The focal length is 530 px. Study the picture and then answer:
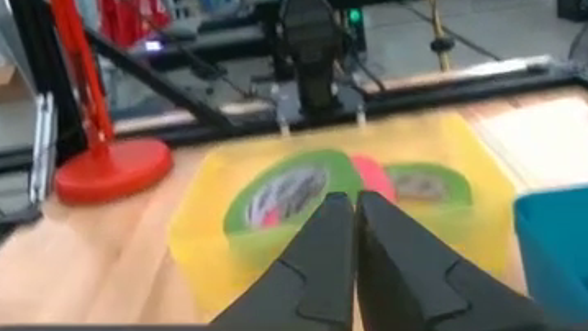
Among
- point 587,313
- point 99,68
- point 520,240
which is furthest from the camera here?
point 99,68

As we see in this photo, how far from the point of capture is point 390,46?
453.9 cm

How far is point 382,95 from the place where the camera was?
79.5 cm

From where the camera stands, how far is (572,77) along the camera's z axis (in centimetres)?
73.0

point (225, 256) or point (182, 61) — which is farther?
point (182, 61)

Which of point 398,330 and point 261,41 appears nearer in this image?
point 398,330

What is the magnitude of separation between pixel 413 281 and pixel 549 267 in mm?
279

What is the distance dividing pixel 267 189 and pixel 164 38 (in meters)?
0.90

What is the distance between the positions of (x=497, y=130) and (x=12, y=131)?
4.31 metres

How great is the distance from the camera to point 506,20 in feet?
17.05

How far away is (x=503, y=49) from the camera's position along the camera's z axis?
4.29m

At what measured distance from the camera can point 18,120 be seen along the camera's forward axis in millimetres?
4484

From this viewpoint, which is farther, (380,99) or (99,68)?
(380,99)

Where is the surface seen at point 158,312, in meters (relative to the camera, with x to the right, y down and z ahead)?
(-0.106, 0.113, 0.424)

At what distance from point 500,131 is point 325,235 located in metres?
0.60

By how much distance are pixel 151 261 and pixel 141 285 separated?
4.0 centimetres

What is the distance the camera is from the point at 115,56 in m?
0.71

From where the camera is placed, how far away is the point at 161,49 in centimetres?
125.5

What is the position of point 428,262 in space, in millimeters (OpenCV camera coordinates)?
(19, 13, 74)

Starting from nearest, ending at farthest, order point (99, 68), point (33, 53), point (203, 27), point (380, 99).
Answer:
point (99, 68) < point (33, 53) < point (380, 99) < point (203, 27)

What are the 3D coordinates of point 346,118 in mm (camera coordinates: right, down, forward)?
(73, -66, 738)

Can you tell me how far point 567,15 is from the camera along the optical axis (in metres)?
5.01

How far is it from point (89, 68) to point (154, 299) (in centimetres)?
32.4
